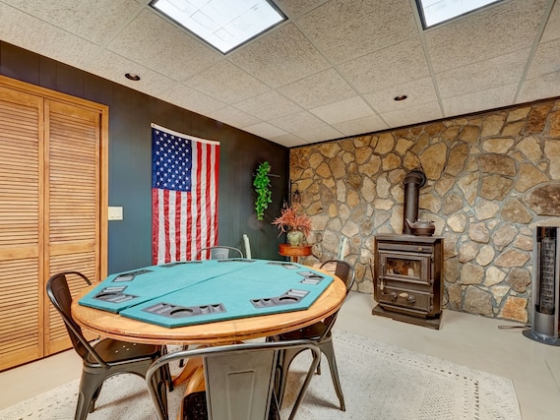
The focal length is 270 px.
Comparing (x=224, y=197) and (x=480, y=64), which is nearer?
(x=480, y=64)

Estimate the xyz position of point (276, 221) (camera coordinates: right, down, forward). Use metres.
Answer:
(-0.06, 0.18, 4.17)

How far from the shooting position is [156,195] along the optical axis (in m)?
2.96

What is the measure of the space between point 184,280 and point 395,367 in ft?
5.72

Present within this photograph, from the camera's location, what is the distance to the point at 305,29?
175 centimetres

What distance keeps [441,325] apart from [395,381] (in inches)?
51.7

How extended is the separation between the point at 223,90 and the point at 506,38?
226cm

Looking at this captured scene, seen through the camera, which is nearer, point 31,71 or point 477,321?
point 31,71

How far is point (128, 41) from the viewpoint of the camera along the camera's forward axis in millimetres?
1907

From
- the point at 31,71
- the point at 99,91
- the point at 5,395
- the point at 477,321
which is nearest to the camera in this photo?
the point at 5,395

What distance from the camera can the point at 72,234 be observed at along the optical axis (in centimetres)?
235

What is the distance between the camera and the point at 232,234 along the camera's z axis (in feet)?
12.6

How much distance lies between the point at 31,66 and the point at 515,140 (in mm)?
4671

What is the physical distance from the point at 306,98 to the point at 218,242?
2.12 metres

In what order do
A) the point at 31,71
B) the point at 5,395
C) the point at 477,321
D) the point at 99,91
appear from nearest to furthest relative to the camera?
the point at 5,395 → the point at 31,71 → the point at 99,91 → the point at 477,321

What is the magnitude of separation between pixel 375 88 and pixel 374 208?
1.83m

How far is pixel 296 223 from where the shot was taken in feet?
13.3

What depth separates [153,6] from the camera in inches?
62.3

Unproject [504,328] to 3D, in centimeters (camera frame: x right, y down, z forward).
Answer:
(236, 124, 280)

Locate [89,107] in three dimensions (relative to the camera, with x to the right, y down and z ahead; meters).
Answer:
(-1.73, -0.93, 2.42)

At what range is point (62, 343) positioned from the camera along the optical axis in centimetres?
231

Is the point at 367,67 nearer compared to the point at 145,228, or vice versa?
the point at 367,67

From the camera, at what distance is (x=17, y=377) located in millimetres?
1949
